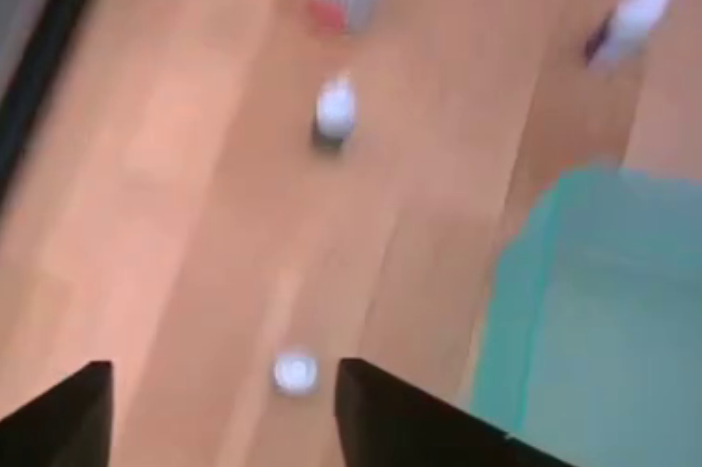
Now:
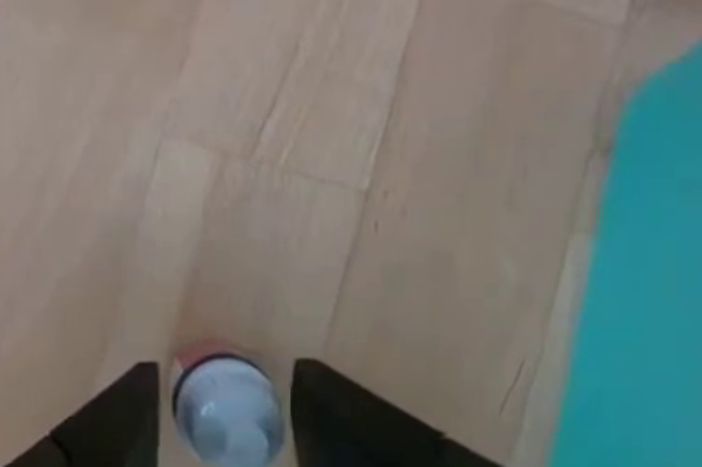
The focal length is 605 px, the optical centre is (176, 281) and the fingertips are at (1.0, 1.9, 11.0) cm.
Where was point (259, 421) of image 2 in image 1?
[313, 378]
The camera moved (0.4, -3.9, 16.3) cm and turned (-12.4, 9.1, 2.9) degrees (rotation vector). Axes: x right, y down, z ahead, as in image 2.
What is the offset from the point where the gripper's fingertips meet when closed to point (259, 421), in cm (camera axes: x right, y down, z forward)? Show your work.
Same point in image 1: (313, 378)
Lens distortion: small
Without the rotation = (313, 378) rotated by (12.4, -9.1, -2.9) degrees = (215, 241)
Shift in y = 241 − 421 = -180 px
Pixels from centre = 241 − 281 = -40 px
Depth = (focal length × move down − pixels from centre × move ahead) / shift = (605 × (-3.9) − (-40) × 16.3) / (-180) = (-2359.5 − (-652)) / (-180) = -1707.5 / (-180) = 9.5 cm
Right of the camera = (x − centre x) × depth / focal length = (259 − 176) × 9.5 / 605 = 1.3 cm
Down from the camera = (y − centre y) × depth / focal length = (421 − 281) × 9.5 / 605 = 2.2 cm
From the fingertips = (right, down, depth) − fingertips = (1.3, 2.2, 9.5) − (1.0, 1.9, 11.0) = (0.3, 0.3, -1.5) cm
Between the fingers? yes
